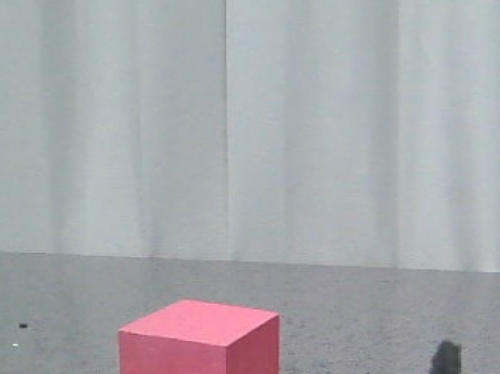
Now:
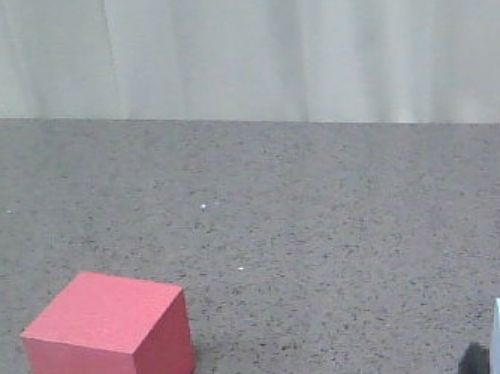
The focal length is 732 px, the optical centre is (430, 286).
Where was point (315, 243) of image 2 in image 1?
[403, 338]
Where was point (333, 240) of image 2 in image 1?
[421, 337]
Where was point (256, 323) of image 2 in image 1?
out of view
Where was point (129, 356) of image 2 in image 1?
[222, 350]
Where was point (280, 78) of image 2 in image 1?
[375, 226]
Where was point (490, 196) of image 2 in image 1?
out of view
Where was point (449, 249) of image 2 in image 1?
out of view
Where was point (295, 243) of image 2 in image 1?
[383, 337]
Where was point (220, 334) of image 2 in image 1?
out of view
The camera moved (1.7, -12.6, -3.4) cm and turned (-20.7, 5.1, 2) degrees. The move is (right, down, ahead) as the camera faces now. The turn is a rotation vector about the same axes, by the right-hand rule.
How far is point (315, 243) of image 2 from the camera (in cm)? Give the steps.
Match in image 1: (403, 338)
Lens distortion: small
Without the rotation = (403, 338) rotated by (20.7, -5.1, -2) degrees = (331, 69)
Parallax in y = 69 - 243 = -174 px
Pixels from centre = 69 - 286 = -217 px
Depth = (focal length × move down - pixels from centre × move ahead) / parallax = (732 × (-12.6) - (-217) × (-3.4)) / (-174) = (-9223.2 - 737.8) / (-174) = -9961 / (-174) = 57.2 cm
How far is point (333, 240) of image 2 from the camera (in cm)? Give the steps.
Match in image 1: (421, 337)
Lens distortion: small
Without the rotation = (421, 337) rotated by (20.7, -5.1, -2) degrees = (350, 67)
Parallax in y = 67 - 240 = -173 px
Pixels from centre = 67 - 286 = -219 px
Depth = (focal length × move down - pixels from centre × move ahead) / parallax = (732 × (-12.6) - (-219) × (-3.4)) / (-173) = (-9223.2 - 744.6) / (-173) = -9967.8 / (-173) = 57.6 cm
